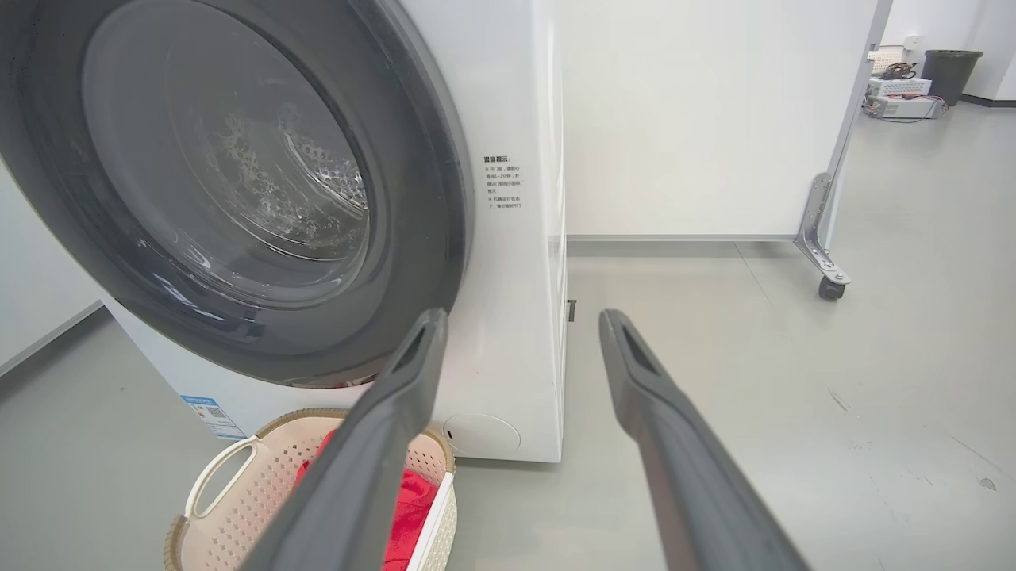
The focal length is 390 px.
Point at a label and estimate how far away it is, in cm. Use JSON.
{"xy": [502, 173], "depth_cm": 32.5}
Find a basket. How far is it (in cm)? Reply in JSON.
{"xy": [213, 536], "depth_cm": 43.8}
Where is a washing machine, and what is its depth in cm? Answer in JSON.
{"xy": [185, 157], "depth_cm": 39.9}
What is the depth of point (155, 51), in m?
0.32
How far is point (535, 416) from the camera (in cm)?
50.8
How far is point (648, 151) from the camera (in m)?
0.89
